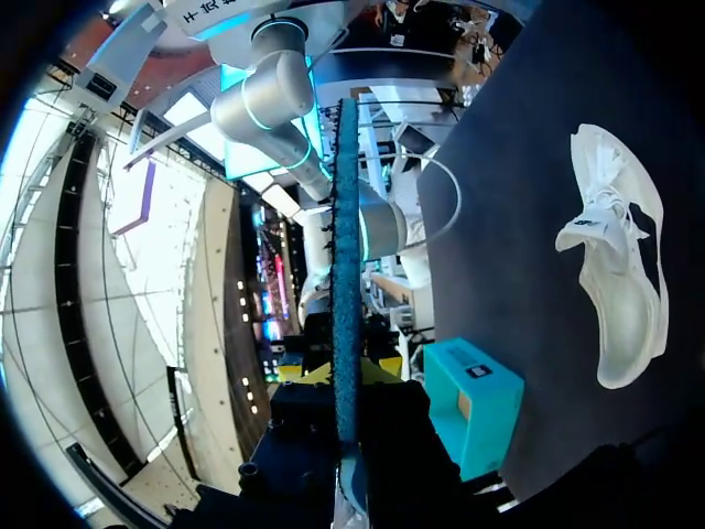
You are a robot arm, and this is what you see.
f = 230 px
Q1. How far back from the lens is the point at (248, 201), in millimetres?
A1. 6497 millimetres

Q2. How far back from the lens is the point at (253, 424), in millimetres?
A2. 5418 millimetres

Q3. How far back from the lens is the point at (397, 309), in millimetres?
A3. 2680 millimetres

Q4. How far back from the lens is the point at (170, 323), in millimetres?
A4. 4073 millimetres

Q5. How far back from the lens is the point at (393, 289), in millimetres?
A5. 3691 millimetres

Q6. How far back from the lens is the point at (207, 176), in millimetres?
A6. 5052 millimetres

